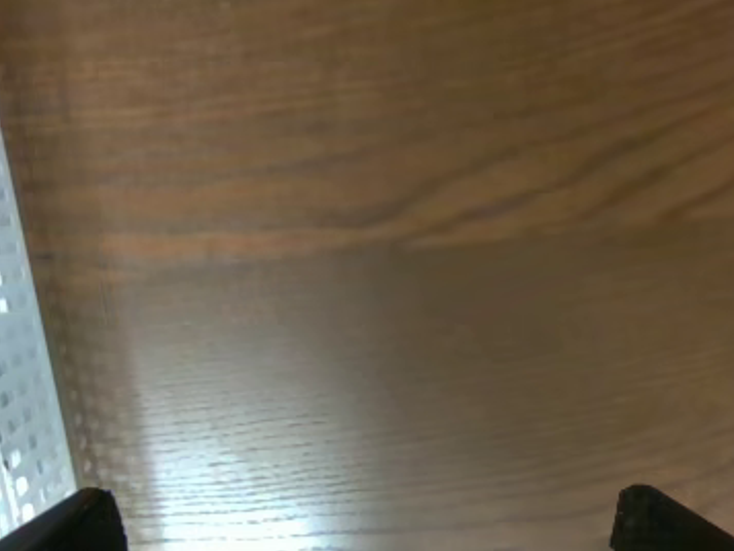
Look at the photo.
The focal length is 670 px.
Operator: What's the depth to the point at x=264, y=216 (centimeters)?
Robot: I'd say 35.8 cm.
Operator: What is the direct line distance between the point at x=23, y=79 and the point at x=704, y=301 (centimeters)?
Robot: It's about 38.6 cm.
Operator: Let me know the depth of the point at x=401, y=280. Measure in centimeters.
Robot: The depth is 36.6 cm.
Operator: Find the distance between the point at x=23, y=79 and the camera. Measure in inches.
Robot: The camera is 13.6 in from the point at x=23, y=79.
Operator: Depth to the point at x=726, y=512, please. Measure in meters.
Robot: It's 0.390 m away.
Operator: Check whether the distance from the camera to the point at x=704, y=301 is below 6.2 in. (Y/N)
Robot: N.
